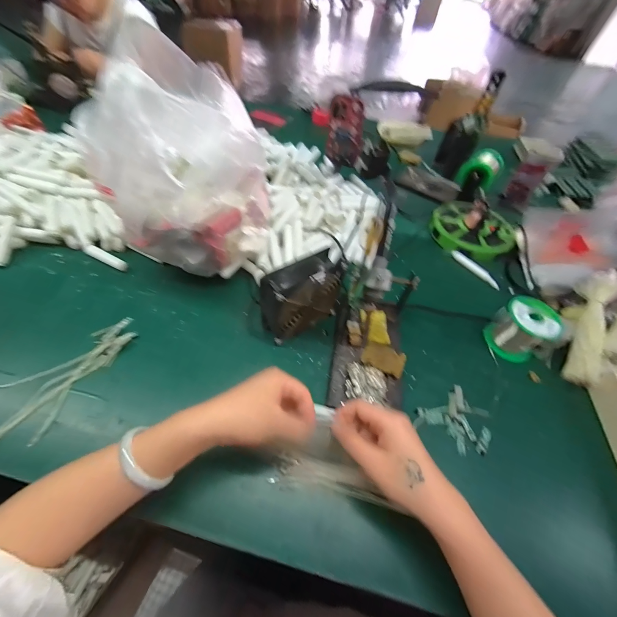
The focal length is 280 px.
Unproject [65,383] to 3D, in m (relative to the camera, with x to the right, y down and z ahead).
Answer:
(-0.319, 0.096, 0.361)

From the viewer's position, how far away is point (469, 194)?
64.0 centimetres

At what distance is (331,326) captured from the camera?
455 mm

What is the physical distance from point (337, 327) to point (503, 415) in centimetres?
31.7

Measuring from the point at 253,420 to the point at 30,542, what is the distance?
0.203 metres

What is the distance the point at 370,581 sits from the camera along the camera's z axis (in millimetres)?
287

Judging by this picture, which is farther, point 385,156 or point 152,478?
point 385,156

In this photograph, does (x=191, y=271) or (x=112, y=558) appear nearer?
(x=191, y=271)

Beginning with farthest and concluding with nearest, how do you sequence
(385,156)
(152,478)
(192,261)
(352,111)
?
1. (385,156)
2. (352,111)
3. (192,261)
4. (152,478)

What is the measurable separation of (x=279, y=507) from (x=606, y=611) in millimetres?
371

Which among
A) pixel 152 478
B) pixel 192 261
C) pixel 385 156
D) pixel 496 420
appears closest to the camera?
pixel 152 478

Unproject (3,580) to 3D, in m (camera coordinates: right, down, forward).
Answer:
(-0.215, 0.190, 0.197)

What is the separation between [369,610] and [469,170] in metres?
0.792

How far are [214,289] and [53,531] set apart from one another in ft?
1.115

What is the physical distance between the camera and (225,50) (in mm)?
2113

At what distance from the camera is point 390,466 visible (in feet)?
0.880

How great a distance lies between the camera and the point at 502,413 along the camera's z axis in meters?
0.492

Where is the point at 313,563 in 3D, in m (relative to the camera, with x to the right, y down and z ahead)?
(0.003, 0.247, 0.284)

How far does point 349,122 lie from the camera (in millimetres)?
609

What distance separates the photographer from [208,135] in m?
0.337

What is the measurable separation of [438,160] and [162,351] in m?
0.833

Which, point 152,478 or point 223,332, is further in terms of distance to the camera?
point 223,332

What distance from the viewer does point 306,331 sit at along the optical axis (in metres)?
0.446
